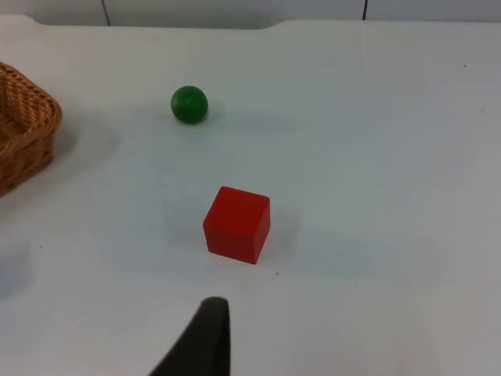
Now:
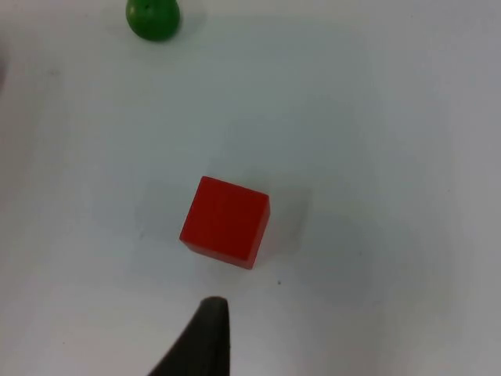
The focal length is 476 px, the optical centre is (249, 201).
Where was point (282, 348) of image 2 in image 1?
[279, 321]
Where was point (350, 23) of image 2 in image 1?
[328, 116]
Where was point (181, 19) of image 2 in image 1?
[208, 109]
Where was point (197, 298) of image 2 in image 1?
[211, 285]
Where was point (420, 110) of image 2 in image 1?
[382, 166]
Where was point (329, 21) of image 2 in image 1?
[314, 115]
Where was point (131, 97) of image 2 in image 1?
[168, 156]
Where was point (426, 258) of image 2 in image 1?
[392, 259]
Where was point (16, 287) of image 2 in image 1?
[65, 276]
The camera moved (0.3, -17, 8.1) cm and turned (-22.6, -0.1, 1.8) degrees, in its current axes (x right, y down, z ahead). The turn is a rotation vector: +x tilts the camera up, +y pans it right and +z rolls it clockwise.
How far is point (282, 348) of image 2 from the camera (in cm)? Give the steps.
In image 1: (279, 321)
Lens distortion: small
With the camera's turn undone = (279, 321) rotated by (22.6, 0.1, -1.8) degrees = (280, 129)
Shift in y = 129 - 348 = -219 px
Pixels from centre = 129 - 201 = -72 px
Depth = (focal length × move down - pixels from centre × move ahead) / shift = (476 × (-17) - (-72) × 8.1) / (-219) = (-8092 - (-583.2)) / (-219) = -7508.8 / (-219) = 34.3 cm
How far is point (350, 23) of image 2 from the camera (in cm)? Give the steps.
In image 1: (328, 116)
Lens distortion: small
With the camera's turn undone = (328, 116) rotated by (22.6, 0.1, -1.8) degrees = (336, -108)
Shift in y = -108 - 23 = -131 px
Pixels from centre = -108 - 201 = -309 px
Depth = (focal length × move down - pixels from centre × move ahead) / shift = (476 × (-17) - (-309) × 8.1) / (-131) = (-8092 - (-2502.9)) / (-131) = -5589.1 / (-131) = 42.7 cm
